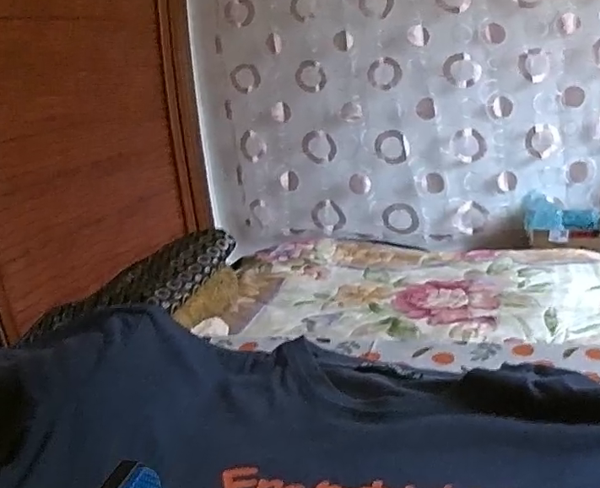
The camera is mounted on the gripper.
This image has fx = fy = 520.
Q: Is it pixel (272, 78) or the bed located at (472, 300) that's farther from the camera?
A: pixel (272, 78)
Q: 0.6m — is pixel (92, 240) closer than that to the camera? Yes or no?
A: no
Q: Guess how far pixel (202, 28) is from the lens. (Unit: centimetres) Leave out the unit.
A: 232.0
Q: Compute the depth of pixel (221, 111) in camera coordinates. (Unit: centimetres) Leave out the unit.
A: 237.8
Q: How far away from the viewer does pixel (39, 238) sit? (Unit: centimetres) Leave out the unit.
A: 99.0
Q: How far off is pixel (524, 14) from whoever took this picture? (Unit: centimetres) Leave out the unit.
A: 184.8
